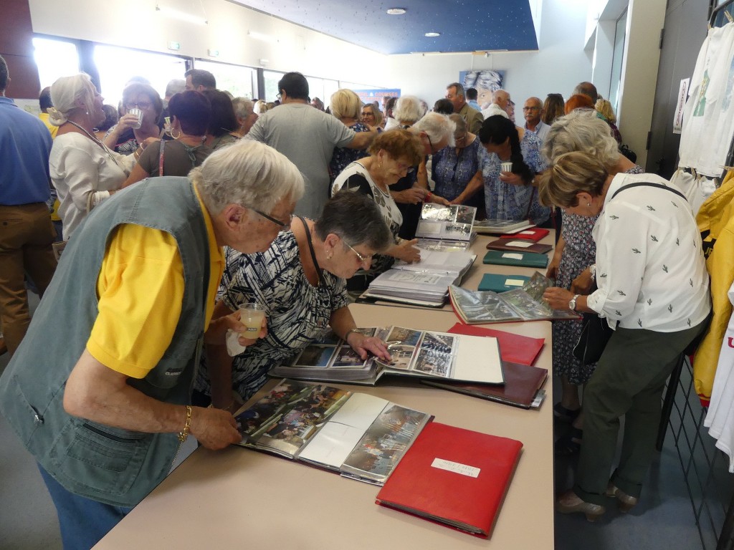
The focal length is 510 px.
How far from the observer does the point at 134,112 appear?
2971 millimetres

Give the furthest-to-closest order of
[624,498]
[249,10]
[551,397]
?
[249,10] > [624,498] > [551,397]

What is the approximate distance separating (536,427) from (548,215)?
2.32 metres

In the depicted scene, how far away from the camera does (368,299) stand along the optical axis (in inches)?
83.3

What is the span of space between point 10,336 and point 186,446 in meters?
1.39

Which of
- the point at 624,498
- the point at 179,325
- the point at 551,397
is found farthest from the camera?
the point at 624,498

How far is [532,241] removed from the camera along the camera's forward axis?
2828 millimetres

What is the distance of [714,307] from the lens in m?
1.56

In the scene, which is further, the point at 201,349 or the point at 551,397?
the point at 551,397

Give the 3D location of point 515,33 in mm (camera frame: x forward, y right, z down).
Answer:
(9914, 2885, -4693)

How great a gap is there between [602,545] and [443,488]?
123 centimetres

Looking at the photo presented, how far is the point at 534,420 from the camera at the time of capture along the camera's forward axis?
126cm

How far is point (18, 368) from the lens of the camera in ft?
3.46

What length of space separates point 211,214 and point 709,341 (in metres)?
1.51

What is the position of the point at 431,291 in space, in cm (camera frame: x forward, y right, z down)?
(204, 26, 6)

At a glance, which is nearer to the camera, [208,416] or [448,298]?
[208,416]

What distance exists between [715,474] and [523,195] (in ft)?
5.77

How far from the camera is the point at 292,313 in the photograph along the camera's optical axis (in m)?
1.47

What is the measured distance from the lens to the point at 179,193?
3.24 ft

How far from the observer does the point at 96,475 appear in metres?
1.03

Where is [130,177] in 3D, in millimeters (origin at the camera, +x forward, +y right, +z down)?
(2564, -1189, -487)

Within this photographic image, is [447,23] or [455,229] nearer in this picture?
[455,229]

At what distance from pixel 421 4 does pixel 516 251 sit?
549 cm
